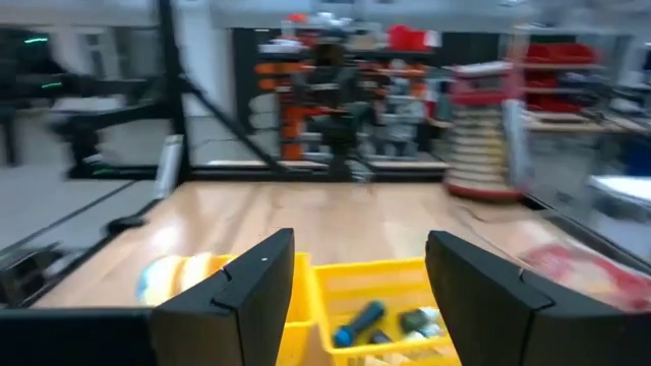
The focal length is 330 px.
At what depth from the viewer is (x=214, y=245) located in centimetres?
40.7

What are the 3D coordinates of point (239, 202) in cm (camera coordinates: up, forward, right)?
(-2.7, 52.4, -13.9)

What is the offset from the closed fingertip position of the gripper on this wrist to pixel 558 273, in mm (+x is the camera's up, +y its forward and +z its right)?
(-69, 213, 219)

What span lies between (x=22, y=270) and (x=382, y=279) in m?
0.37

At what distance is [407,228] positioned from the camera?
48.5 centimetres

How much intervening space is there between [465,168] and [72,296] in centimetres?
62.8

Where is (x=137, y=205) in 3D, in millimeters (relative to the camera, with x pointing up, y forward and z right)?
(-30, 488, -282)

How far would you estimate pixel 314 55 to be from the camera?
56.0 centimetres

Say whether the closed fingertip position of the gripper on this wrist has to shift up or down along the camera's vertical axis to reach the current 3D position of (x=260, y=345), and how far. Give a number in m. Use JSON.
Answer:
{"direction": "down", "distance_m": 0.017}

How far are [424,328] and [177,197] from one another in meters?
0.41

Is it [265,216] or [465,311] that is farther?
[265,216]

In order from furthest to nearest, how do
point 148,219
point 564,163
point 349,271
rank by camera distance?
1. point 564,163
2. point 148,219
3. point 349,271

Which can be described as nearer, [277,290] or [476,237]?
[277,290]

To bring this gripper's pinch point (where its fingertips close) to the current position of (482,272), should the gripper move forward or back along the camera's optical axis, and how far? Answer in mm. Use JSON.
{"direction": "back", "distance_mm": 36}

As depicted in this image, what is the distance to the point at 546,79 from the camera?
3.39 meters

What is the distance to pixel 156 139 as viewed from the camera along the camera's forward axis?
0.73m

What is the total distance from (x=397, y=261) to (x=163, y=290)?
0.723 feet

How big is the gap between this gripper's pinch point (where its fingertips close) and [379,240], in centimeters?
34.9

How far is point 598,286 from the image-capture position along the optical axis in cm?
31.3

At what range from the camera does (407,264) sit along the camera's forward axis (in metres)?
0.34

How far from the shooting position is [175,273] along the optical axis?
264mm

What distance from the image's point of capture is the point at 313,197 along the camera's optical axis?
0.56 m

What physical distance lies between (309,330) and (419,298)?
0.15m

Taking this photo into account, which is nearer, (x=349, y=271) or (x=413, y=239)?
(x=349, y=271)

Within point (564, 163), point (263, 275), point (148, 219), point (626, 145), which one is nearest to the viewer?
point (263, 275)

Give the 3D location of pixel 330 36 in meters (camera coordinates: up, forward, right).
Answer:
(0.261, 0.572, 0.005)

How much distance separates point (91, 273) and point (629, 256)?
2.050ft
